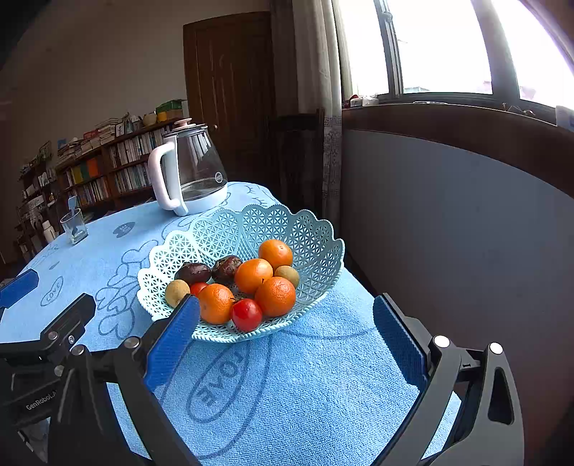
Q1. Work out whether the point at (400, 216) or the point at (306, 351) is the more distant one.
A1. the point at (400, 216)

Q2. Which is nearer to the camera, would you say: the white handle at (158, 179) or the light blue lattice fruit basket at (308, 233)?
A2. the light blue lattice fruit basket

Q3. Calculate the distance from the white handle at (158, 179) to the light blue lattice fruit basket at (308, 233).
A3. around 29.9 centimetres

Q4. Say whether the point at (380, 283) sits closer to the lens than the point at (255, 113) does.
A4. yes

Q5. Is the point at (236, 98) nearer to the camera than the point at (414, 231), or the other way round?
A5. the point at (414, 231)

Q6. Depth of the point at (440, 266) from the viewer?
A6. around 54.6 centimetres

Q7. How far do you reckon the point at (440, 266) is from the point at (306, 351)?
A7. around 59.6 centimetres

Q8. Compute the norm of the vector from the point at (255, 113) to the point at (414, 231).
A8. around 167.8 centimetres

